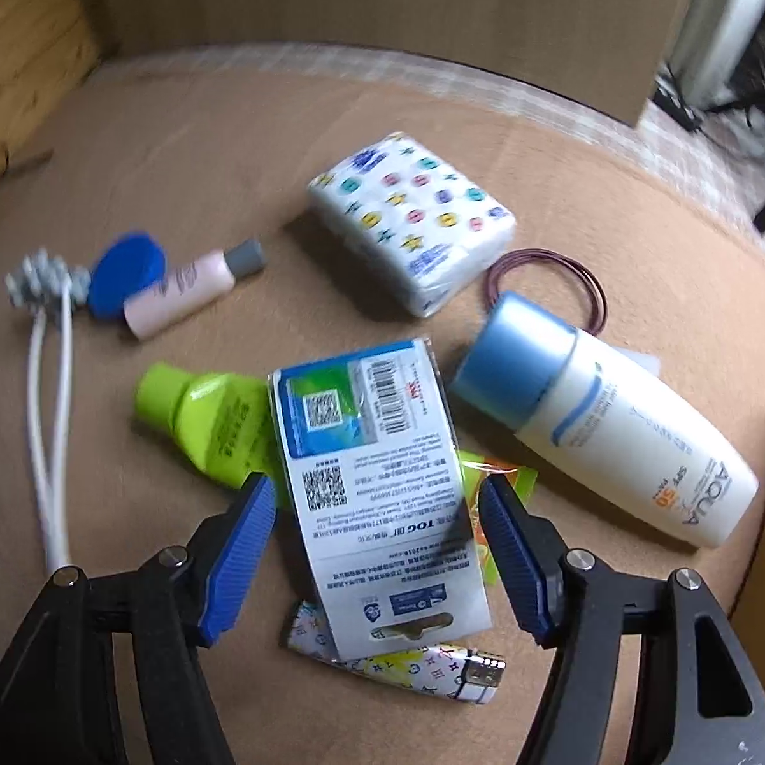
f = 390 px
[request] Which direction, right or left, gets the lime-green tube over to the white sunscreen bottle?
[reply] right
[request] With the printed card packet as the reference, is the lime-green tube to its left or right in the image?
[reply] left
[request] Is the printed card packet narrower than 0.07 metres or not? Reply YES or NO.
[reply] YES
